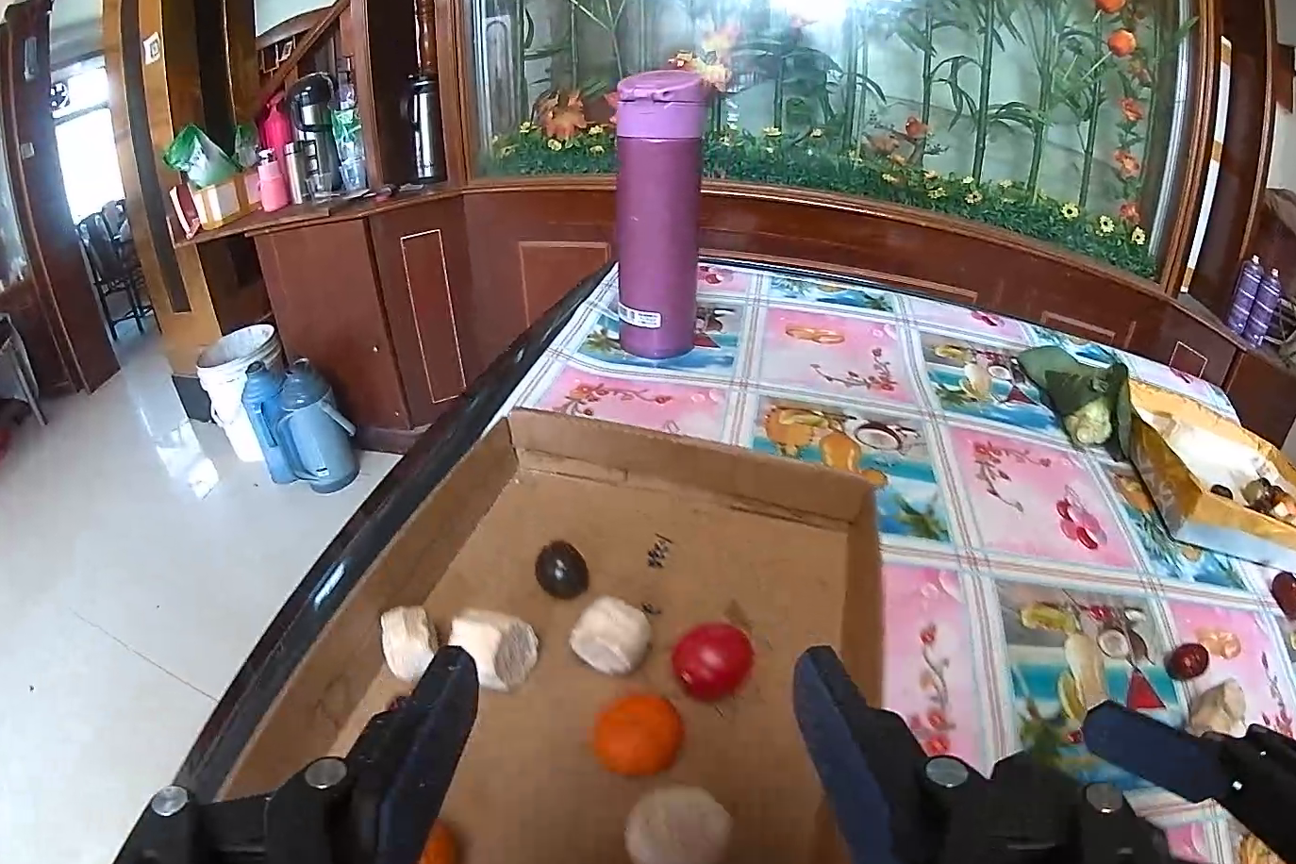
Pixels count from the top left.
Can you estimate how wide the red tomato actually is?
About 3.1 cm across.
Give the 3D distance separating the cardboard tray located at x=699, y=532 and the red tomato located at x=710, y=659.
The distance is about 9.5 cm.
